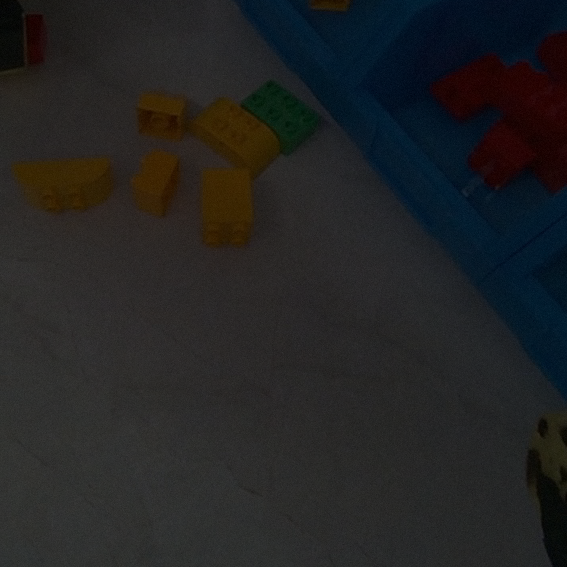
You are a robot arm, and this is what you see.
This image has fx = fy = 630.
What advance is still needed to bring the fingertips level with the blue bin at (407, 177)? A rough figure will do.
roughly 30 centimeters

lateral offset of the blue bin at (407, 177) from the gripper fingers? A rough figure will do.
right by 12 centimeters

